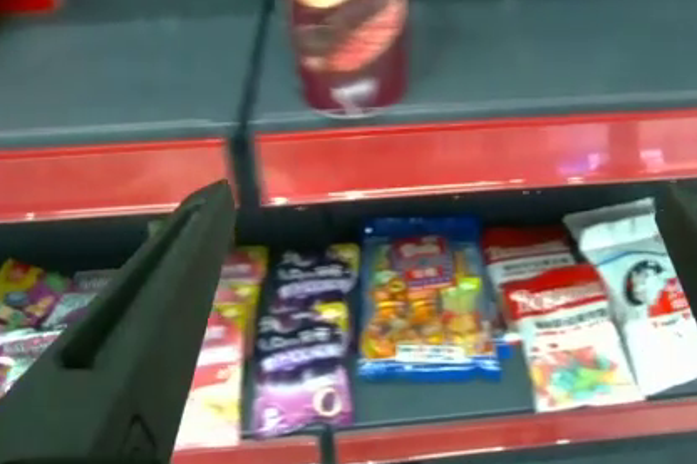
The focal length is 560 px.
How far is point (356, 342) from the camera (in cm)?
66.0
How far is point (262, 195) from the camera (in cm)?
31.0
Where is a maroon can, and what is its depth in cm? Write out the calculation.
Position in the image: (345, 17)
Endpoints: (289, 15), (407, 15)
Span in pixels = 407 - 289 = 118 px
Actual span: about 5.9 cm
Depth = focal length * actual span / span in pixels = 560 * 5.9 / 118 = 28.0 cm
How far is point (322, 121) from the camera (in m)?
0.303
